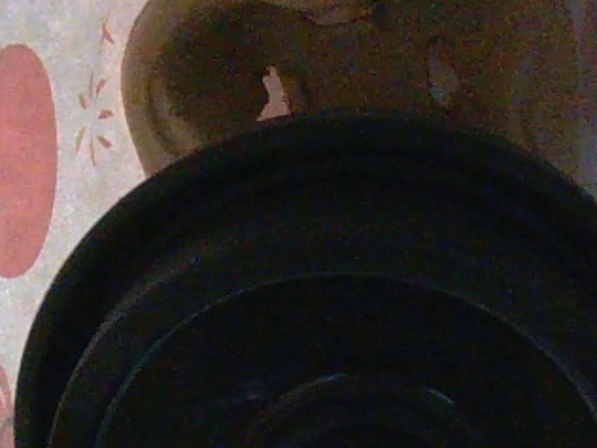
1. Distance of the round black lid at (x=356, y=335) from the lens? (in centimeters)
7.5 centimeters
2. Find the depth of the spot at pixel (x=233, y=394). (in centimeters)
7.7 centimeters
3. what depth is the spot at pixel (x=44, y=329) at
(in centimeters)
8.8 centimeters
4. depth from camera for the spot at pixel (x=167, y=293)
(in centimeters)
7.3 centimeters
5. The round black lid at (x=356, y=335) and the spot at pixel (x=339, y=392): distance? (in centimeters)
0.6 centimeters
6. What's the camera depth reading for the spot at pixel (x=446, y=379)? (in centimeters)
7.4 centimeters
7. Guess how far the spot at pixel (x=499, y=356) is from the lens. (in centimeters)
7.3 centimeters
